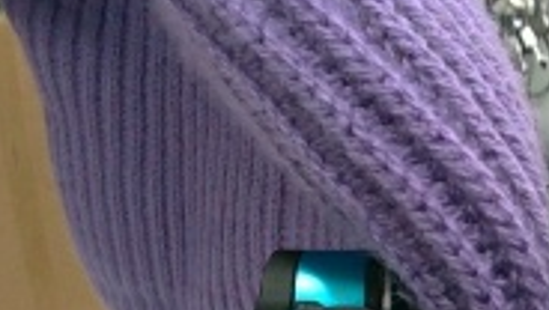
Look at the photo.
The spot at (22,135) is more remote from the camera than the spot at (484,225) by 1.76 m.
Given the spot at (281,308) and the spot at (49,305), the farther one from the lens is the spot at (49,305).
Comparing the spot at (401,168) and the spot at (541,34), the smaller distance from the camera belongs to the spot at (401,168).
